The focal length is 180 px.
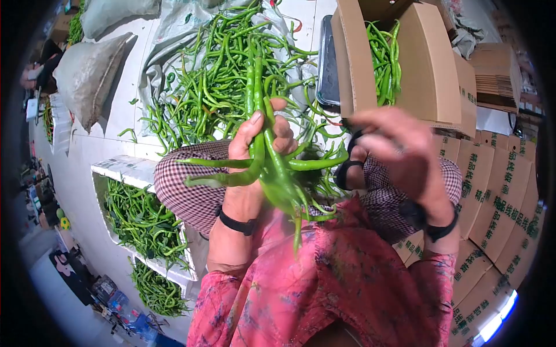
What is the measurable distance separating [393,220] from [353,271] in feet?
0.625

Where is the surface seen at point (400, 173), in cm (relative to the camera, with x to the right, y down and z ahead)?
(12.9, 1.0, 15.7)

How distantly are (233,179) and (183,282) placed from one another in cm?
80.3

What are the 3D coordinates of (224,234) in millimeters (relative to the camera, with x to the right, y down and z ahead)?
(-96, 124, 284)

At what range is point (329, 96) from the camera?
0.522 meters

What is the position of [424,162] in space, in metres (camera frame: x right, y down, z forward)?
(0.140, -0.001, 0.130)

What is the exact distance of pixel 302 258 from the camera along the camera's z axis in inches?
9.41

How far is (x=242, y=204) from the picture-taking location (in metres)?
0.267

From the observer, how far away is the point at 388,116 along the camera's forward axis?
0.502ft

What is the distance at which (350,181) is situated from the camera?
0.583 meters

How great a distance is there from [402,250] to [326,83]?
80.8cm

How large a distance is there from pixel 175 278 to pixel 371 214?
85.6 cm

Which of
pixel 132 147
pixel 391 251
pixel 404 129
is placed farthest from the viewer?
pixel 132 147

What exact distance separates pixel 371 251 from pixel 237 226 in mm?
240

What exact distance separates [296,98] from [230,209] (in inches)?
17.21

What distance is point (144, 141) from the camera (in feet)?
2.193

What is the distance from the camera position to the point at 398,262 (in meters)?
0.214

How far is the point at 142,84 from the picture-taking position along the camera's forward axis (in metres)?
0.538

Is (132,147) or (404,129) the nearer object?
(404,129)

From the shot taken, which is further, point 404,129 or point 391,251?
point 391,251

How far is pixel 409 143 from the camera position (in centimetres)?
13.7

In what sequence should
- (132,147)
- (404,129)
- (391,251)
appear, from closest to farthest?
(404,129) → (391,251) → (132,147)
